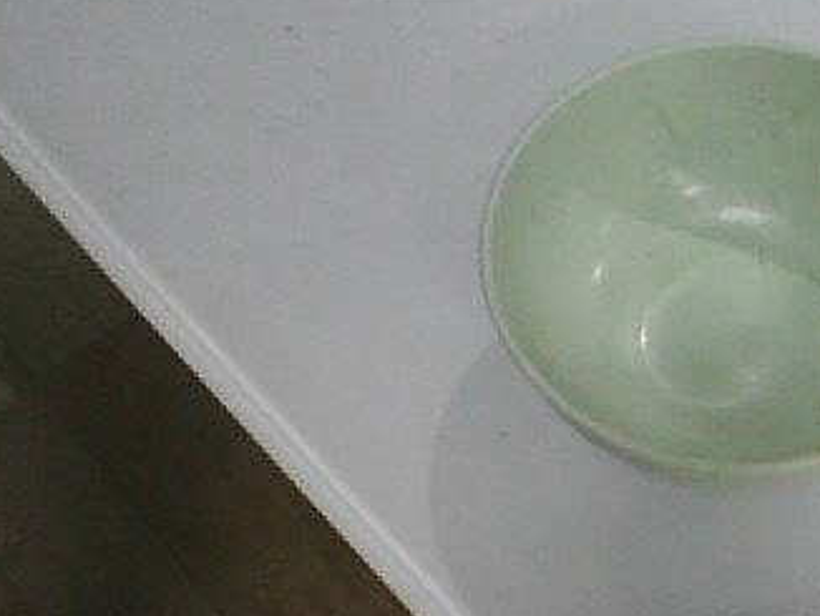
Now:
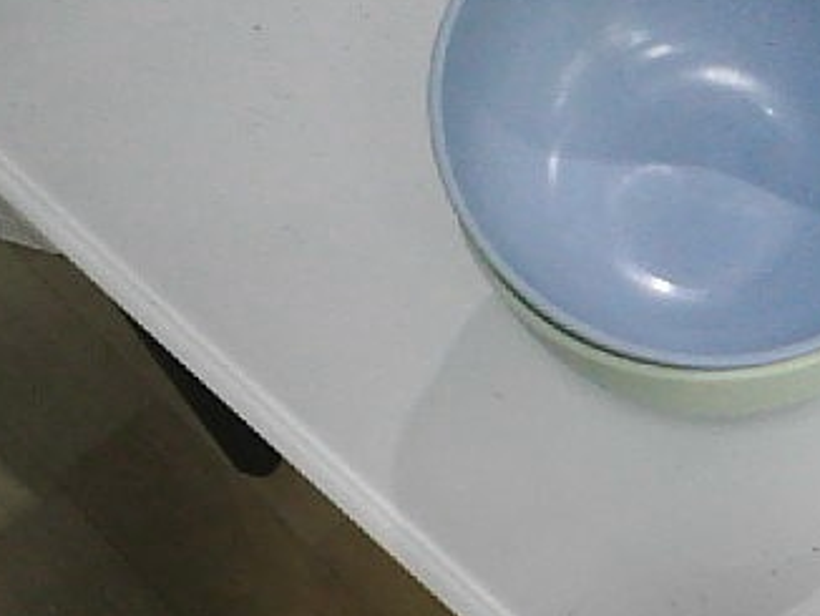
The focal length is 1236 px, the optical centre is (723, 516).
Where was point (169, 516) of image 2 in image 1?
[149, 428]
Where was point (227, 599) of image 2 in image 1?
[202, 517]
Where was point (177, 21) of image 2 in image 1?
[209, 7]
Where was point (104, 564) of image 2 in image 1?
[80, 470]
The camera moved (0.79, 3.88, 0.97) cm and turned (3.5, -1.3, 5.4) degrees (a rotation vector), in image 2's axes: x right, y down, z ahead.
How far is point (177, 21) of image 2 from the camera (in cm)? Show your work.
Match in image 1: (209, 7)
Lens distortion: small
Without the rotation = (209, 7) rotated by (-3.5, 1.3, -5.4) degrees = (212, 145)
Shift in y = 145 - 21 = 124 px
Pixels from centre = 145 - 516 = -371 px
Depth = (focal length * move down - pixels from centre * move ahead) / shift = (1236 * 3.88 - (-371) * 0.97) / 124 = (4795.68 - (-359.87)) / 124 = 5155.55 / 124 = 41.6 cm
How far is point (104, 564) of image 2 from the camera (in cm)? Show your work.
Match in image 1: (80, 470)
Lens distortion: small
Without the rotation = (80, 470) rotated by (-3.5, 1.3, -5.4) degrees = (117, 604)
Shift in y = 604 - 564 = 40 px
Pixels from centre = 604 - 516 = 88 px
Depth = (focal length * move down - pixels from centre * move ahead) / shift = (1236 * 3.88 - 88 * 0.97) / 40 = (4795.68 - 85.36) / 40 = 4710.32 / 40 = 117.8 cm
